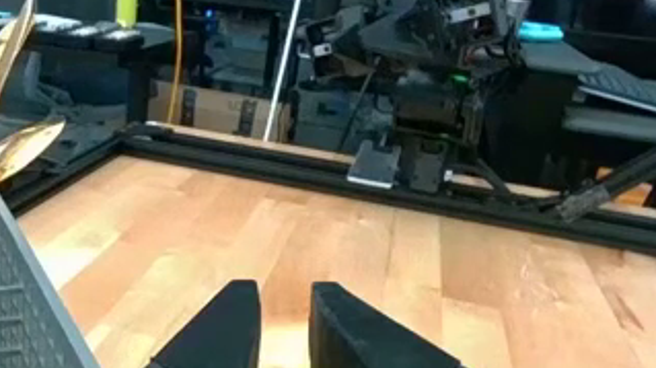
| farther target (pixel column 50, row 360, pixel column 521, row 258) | pixel column 521, row 258 |
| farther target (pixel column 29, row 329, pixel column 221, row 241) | pixel column 221, row 241 |
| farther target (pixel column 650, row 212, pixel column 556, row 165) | pixel column 556, row 165 |
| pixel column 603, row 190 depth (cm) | 75.0 |
